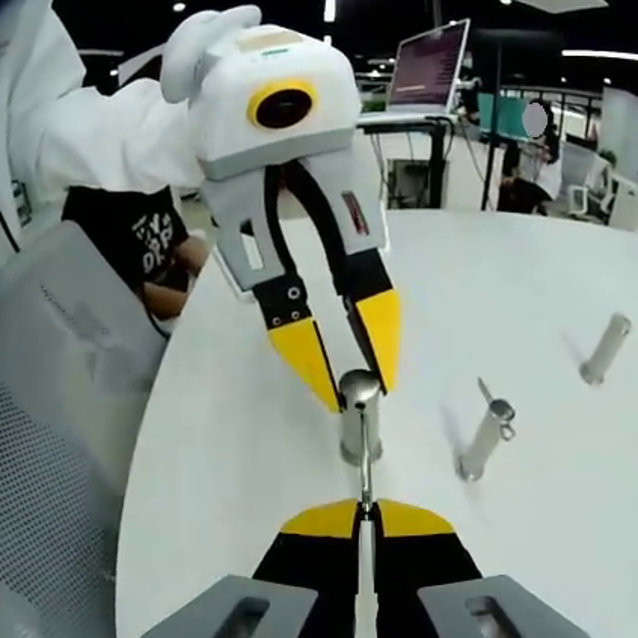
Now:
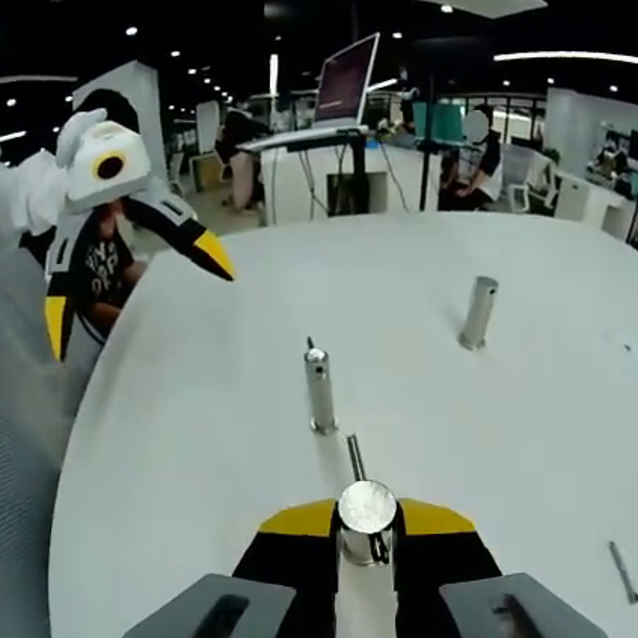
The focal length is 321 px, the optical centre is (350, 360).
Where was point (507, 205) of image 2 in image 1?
[566, 206]
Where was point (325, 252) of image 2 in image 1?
[424, 250]
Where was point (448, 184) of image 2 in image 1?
[512, 180]
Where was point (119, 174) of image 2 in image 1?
moved
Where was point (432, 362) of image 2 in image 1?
[560, 397]
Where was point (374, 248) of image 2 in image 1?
[475, 250]
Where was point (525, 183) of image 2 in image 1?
[585, 185]
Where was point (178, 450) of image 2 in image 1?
[290, 493]
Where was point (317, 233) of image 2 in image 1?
[408, 225]
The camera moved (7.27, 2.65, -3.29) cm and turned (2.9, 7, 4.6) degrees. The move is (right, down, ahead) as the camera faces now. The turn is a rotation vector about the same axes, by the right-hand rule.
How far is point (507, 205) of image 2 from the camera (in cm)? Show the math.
In image 1: (566, 206)
Lens distortion: too large to triangulate
Depth: about 211.6 cm
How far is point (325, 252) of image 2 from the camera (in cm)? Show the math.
In image 1: (424, 250)
Lens distortion: too large to triangulate
Depth: about 44.3 cm
